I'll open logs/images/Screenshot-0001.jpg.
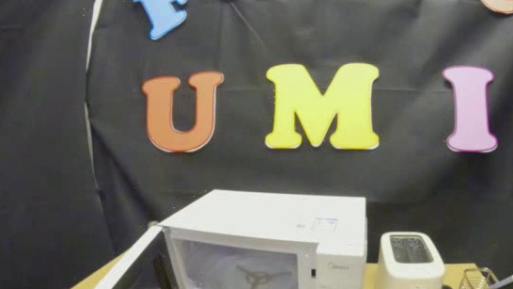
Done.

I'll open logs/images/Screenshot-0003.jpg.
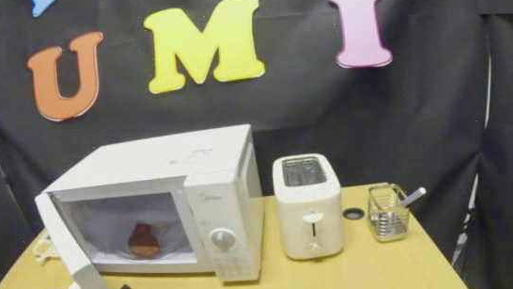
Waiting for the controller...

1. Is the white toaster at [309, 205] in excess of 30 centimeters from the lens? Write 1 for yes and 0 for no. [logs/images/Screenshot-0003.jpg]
1
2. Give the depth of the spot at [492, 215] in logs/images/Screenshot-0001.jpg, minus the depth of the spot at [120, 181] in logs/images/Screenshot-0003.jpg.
22.7 centimeters.
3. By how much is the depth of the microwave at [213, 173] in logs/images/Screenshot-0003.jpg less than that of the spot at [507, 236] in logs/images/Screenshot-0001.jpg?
23.0 centimeters.
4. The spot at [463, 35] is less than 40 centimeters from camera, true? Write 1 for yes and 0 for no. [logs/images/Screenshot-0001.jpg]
0
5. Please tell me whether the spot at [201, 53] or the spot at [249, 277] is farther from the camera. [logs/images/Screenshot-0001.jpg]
The spot at [201, 53].
